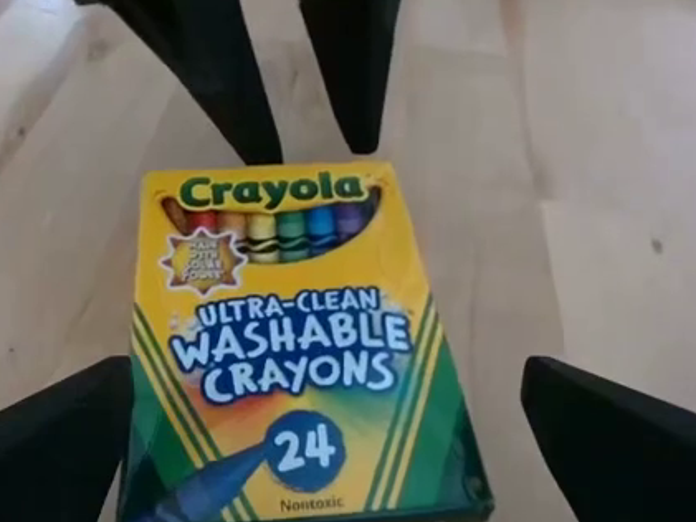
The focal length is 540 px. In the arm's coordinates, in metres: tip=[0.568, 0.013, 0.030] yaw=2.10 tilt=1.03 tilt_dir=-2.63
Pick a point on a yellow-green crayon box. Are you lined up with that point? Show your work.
Yellow-green crayon box: pixel (303, 456)
Going straight down, the gripper lands at: (325, 384)
Offset right in the image ~ -0.005 m
Offset up in the image ~ -0.014 m
Image right, in the arm's axes = (cos(yaw), sin(yaw)) = (cos(2.10), sin(2.10)) = (-0.505, 0.863)
Image up, in the arm's axes = (-sin(yaw), cos(yaw)) = (-0.863, -0.505)
Move = offset right * image right + offset up * image up = -0.005 * (-0.505, 0.863) + (-0.014) * (-0.863, -0.505) = (0.015, 0.003) m
Target = tip + move = (0.568, 0.013) + (0.015, 0.003) = (0.583, 0.016) m
Length of the move = sqrt(0.015**2 + 0.003**2) = 0.015 m
Lined up (within 0.02 m)? 0.015 < 0.02, so yes
